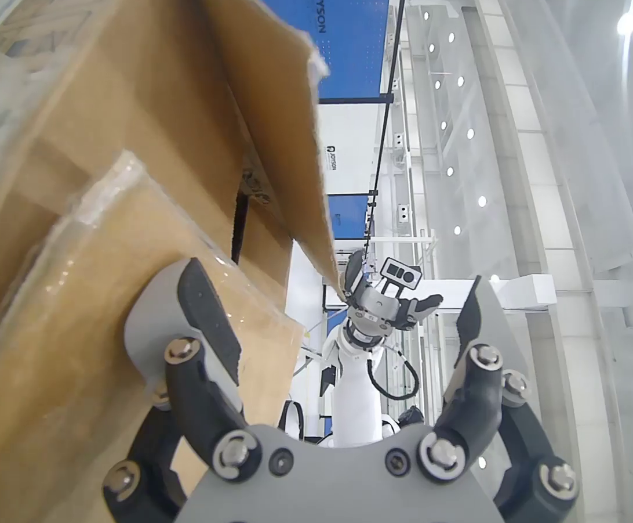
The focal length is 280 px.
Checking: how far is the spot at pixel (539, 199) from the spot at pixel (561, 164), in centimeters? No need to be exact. 80 centimeters.
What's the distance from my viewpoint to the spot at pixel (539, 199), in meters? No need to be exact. 4.59 meters.
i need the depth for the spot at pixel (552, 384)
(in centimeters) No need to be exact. 435 centimeters.
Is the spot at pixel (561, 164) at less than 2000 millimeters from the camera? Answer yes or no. No.
